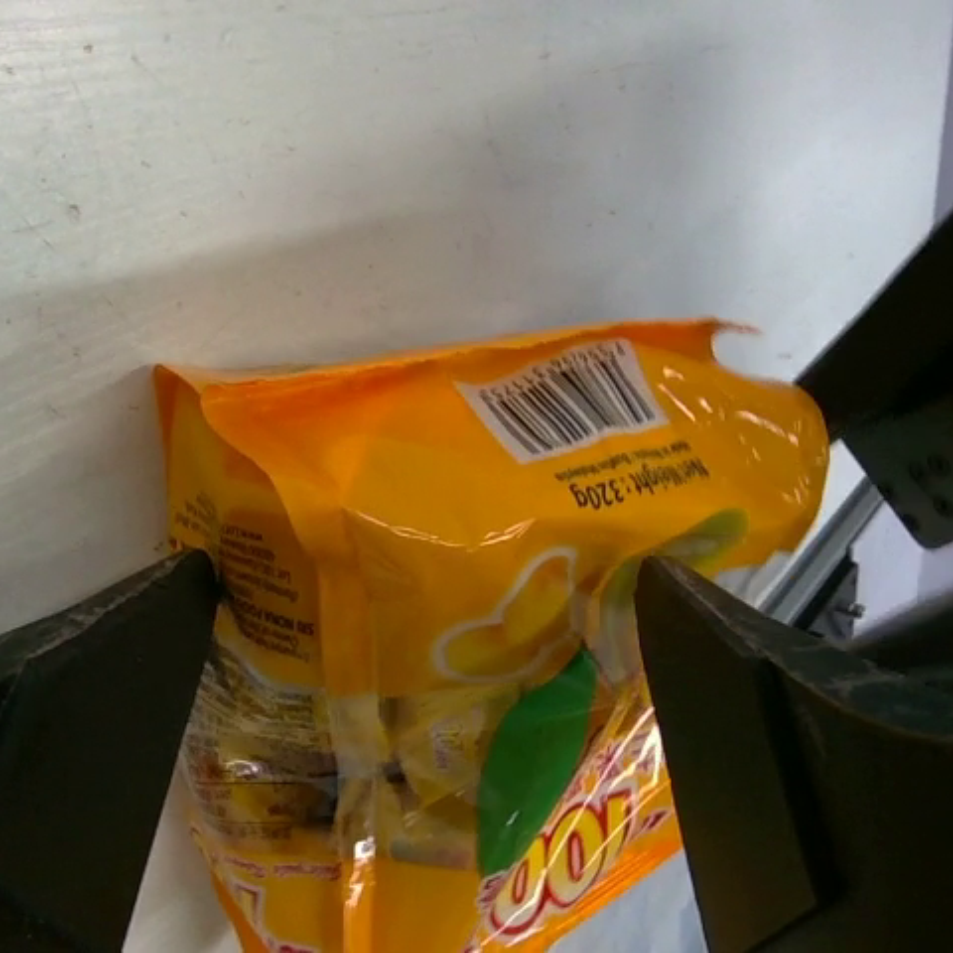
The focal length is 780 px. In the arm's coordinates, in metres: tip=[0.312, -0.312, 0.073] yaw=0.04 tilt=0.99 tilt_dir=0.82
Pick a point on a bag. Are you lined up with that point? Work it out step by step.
Bag: pixel (421, 755)
Spot straight below the gripper: (421, 571)
Offset right in the picture ≈ -0.009 m
Offset up in the picture ≈ -0.032 m
Picture right, in the arm's axes = (cos(yaw), sin(yaw)) = (cos(0.04), sin(0.04)) = (0.999, 0.040)
Picture up, in the arm's axes = (-sin(yaw), cos(yaw)) = (-0.040, 0.999)
Move = offset right * picture right + offset up * picture up = -0.009 * (0.999, 0.040) + (-0.032) * (-0.040, 0.999) = (-0.008, -0.032) m
Goal = tip + move = (0.312, -0.312) + (-0.008, -0.032) = (0.304, -0.344) m
Distance to move = sqrt((-0.008)^2 + (-0.032)^2) = 0.033 m
Lined up (within 0.02 m)? 0.033 >= 0.02, so no
